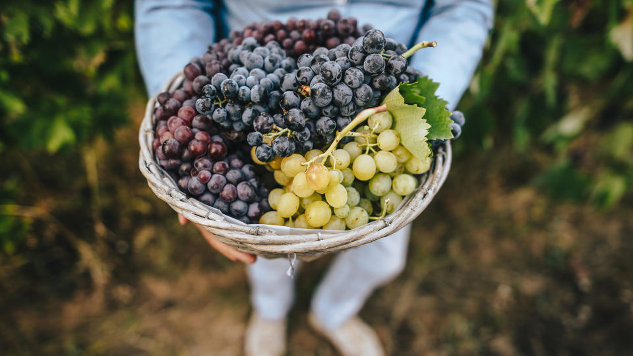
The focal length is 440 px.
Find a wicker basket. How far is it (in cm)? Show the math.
Location: (278, 234)
Edge pixels: (151, 189), (407, 223)
Apparent span = √((407 − 151)² + (223 − 189)²) = 258 px
Actual span ≈ 29.4 cm
Depth = focal length × actual span ÷ apparent span = 440 × 29.4 ÷ 258 = 50.1 cm
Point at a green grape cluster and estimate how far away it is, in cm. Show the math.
Location: (345, 180)
Edge pixels: (260, 219), (429, 157)
Apparent span = √((429 − 260)² + (219 − 157)²) = 180 px
Actual span ≈ 21.7 cm
Depth = focal length × actual span ÷ apparent span = 440 × 21.7 ÷ 180 = 53.0 cm
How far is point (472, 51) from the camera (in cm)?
66.1
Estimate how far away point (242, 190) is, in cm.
52.0
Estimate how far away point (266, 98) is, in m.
0.522
